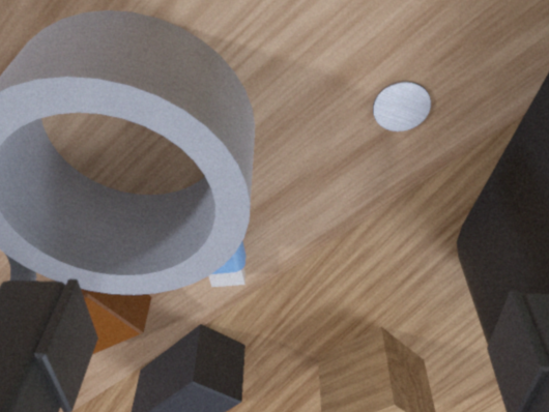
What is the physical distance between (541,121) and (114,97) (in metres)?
0.158

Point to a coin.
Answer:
(401, 106)

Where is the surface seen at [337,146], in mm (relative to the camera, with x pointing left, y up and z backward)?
(-27, 26, -229)

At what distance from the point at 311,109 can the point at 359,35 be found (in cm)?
3.6

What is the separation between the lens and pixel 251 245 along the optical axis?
0.272m

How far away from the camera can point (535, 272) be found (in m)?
0.197

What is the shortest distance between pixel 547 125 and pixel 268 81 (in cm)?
10.8

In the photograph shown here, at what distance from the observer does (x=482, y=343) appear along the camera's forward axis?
1.083 feet

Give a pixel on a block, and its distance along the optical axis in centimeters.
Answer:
(189,384), 29.1 centimeters

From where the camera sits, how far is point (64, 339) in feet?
0.332

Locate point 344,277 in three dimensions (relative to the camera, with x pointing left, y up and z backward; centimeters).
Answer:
(-3.8, -3.9, -28.9)

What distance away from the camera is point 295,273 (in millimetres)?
287

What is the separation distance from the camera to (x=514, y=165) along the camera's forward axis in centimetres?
22.0

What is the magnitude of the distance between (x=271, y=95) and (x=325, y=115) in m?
0.024

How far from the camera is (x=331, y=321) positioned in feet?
1.036

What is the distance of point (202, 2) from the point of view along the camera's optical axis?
0.187m
